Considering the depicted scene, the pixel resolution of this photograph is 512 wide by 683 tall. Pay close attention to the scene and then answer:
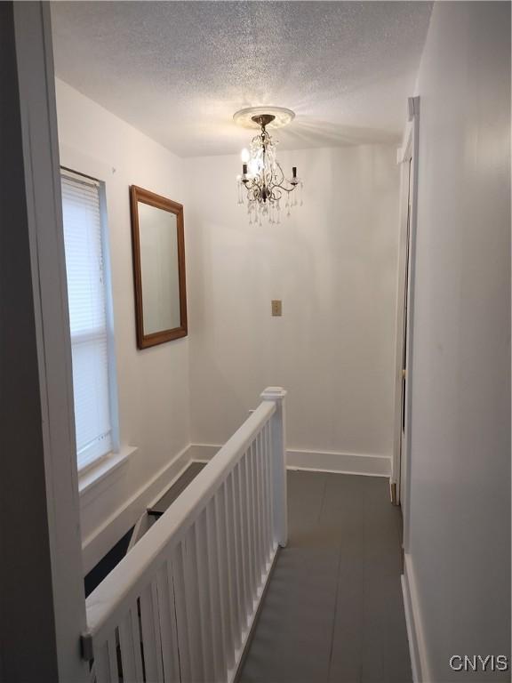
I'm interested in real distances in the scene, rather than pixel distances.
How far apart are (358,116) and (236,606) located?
2555mm

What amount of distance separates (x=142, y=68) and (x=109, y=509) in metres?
2.24

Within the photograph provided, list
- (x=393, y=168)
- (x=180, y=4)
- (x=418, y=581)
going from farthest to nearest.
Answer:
(x=393, y=168) > (x=418, y=581) > (x=180, y=4)

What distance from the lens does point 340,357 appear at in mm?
3574

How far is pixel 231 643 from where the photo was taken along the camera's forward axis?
5.77ft

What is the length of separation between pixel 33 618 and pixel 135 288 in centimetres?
232

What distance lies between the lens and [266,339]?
370 centimetres

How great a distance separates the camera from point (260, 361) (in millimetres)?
3729

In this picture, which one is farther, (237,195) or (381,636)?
(237,195)

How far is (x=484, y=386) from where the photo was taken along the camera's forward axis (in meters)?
0.90

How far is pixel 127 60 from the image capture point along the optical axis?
1.98 m

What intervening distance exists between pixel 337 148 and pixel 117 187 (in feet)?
5.26

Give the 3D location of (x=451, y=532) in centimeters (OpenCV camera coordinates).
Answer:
(49, 48, 119)

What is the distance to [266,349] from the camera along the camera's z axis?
3709mm

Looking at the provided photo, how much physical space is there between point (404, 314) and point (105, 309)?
76.0 inches

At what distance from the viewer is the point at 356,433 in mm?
3605

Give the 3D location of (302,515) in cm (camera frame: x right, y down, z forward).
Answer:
(29, 110, 299)

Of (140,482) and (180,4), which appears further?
(140,482)

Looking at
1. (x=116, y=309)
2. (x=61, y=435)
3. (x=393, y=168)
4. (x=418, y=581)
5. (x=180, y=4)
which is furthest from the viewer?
(x=393, y=168)

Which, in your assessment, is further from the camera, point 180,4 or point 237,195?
point 237,195

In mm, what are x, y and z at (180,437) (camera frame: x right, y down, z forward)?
(-590, 751, 3725)

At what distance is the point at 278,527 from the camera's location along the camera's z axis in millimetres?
2600

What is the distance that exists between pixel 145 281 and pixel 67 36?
58.1 inches
